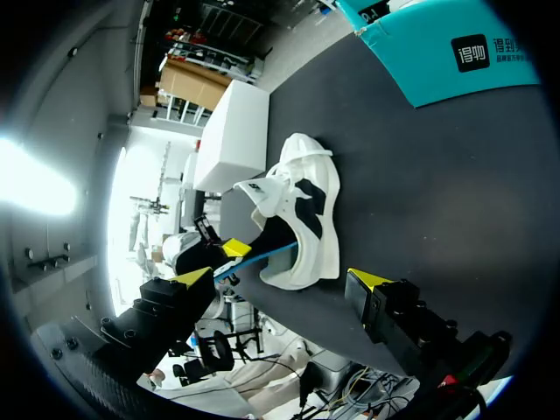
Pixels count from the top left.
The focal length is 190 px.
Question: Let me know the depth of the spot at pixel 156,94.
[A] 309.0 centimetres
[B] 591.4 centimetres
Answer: A

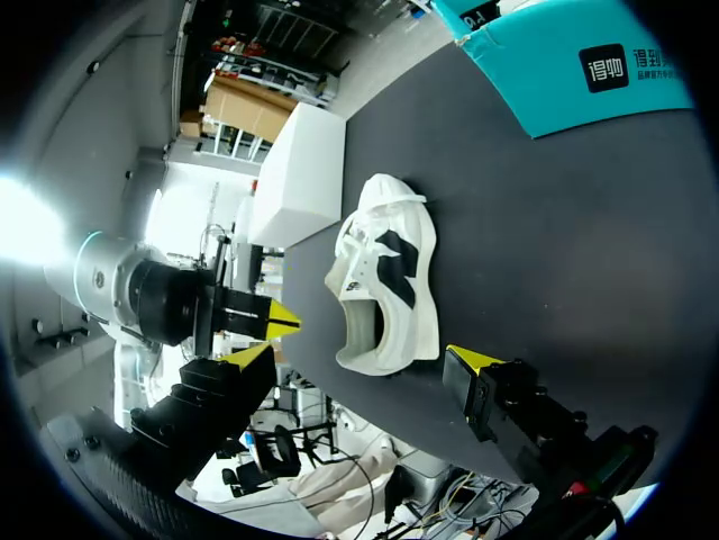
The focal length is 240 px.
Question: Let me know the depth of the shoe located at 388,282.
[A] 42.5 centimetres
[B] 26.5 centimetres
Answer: B

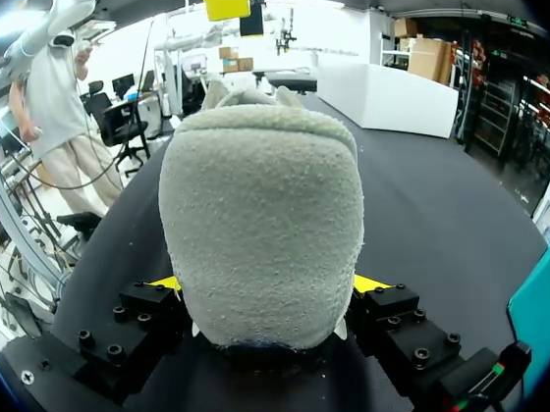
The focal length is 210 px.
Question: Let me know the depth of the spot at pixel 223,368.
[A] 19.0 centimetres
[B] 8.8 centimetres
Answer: B

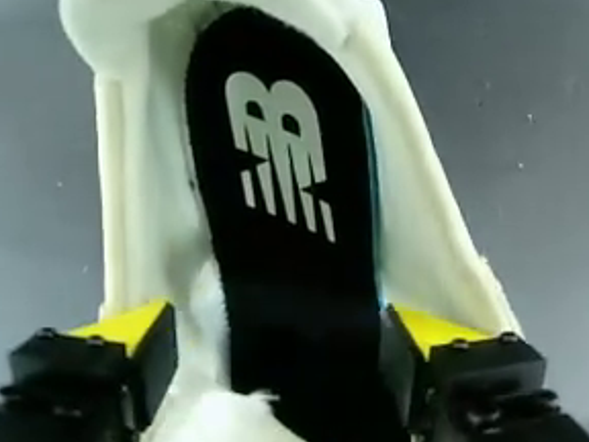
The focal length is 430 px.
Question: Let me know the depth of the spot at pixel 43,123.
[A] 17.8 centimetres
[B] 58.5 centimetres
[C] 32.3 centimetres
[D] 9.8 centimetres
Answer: A

